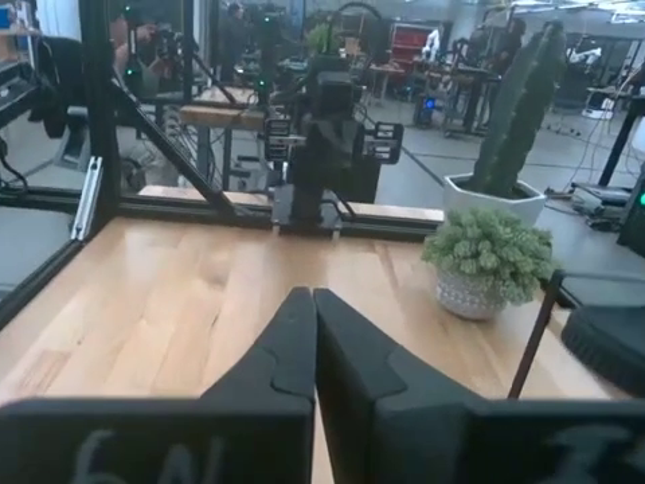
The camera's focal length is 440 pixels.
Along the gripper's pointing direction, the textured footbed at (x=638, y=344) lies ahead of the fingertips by 10.8 cm.
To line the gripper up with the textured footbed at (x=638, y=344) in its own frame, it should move 19.2 cm to the right and 8.3 cm down.
